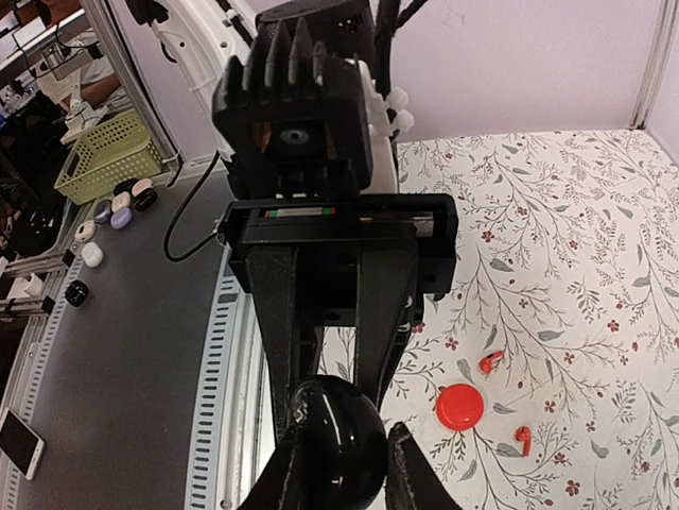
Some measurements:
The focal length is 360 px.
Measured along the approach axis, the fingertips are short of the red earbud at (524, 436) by 12.9 centimetres.
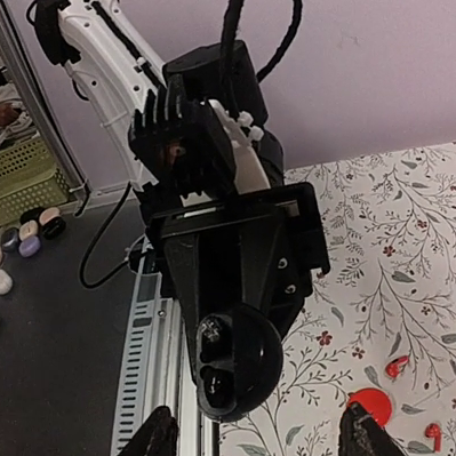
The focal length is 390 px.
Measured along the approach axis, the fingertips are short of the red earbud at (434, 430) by 14.9 centimetres.
